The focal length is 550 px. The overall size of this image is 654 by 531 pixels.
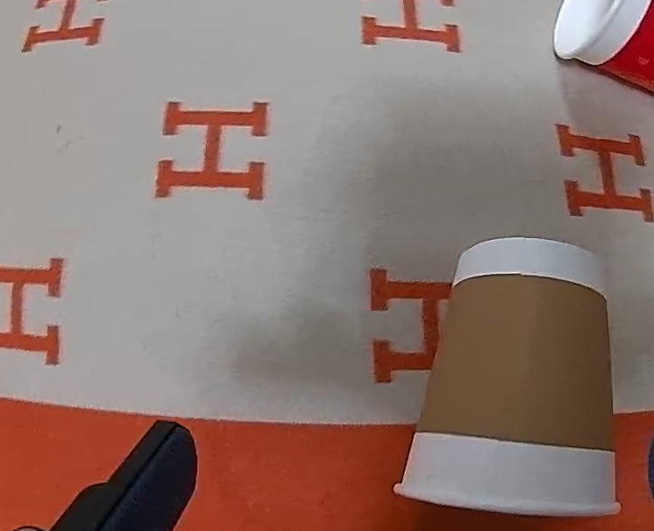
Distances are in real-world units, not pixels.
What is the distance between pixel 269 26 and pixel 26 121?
0.123m

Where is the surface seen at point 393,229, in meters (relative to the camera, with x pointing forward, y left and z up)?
(0.216, -0.026, 0.014)

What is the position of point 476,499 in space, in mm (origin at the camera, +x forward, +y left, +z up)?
(134, -38, -63)

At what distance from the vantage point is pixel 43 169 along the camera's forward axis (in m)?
0.221

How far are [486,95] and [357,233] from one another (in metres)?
0.086

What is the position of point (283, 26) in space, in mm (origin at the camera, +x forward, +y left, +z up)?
(236, 23, 109)

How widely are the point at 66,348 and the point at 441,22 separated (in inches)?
8.58

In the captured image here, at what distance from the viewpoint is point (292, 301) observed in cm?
21.0

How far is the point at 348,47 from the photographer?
0.234 m

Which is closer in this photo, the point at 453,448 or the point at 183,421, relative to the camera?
the point at 453,448

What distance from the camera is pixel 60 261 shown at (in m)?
0.213

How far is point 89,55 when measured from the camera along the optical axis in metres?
0.234

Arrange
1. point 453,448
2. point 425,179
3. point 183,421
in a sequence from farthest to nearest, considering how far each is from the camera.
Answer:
point 425,179, point 183,421, point 453,448

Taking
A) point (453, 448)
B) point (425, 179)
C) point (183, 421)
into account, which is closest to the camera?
point (453, 448)

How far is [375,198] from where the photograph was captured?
21.8 centimetres

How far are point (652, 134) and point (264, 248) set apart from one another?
0.188 meters

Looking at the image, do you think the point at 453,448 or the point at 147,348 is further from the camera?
the point at 147,348

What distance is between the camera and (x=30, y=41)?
0.237 meters

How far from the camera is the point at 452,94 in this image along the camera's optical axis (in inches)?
9.03

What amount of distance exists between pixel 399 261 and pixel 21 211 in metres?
0.166

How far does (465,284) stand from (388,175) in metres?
0.067

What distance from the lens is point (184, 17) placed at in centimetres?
23.8
